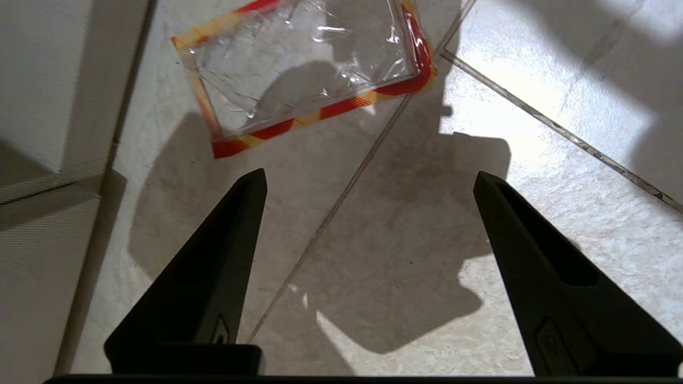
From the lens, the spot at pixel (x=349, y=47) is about 0.166 meters away.
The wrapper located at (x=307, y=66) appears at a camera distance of 0.173 meters.
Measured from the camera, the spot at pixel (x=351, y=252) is 0.200 meters away.
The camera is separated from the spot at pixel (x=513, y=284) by 0.102 meters.
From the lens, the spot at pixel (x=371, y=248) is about 0.197 meters away.
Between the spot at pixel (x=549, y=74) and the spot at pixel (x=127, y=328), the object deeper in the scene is the spot at pixel (x=549, y=74).
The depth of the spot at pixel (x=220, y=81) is 0.184 meters.
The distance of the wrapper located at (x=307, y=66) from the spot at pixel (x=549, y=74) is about 0.112 meters.
